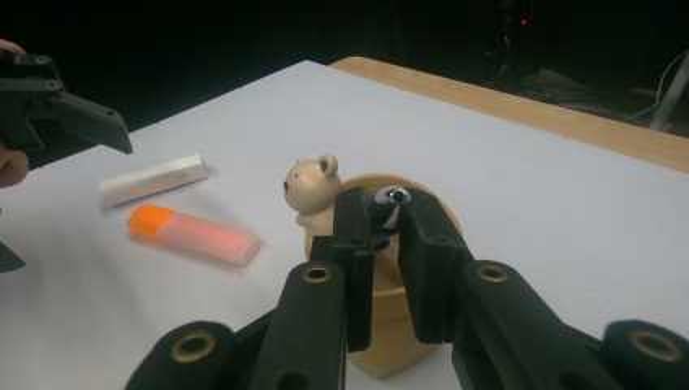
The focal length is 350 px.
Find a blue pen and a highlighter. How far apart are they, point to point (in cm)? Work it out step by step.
Blue pen: pixel (387, 199), depth ≈ 9.8 cm
Highlighter: pixel (195, 236), depth ≈ 26.1 cm
Difference across the image ≈ 12.6 cm
Depth difference = 26.1 - 9.8 = 16.3 cm
Distance = √(difference across the image² + depth difference²) = √(12.6² + 16.3²) = 20.6 cm
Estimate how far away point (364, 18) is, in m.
1.397
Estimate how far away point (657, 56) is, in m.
1.346
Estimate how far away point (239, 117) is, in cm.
44.1
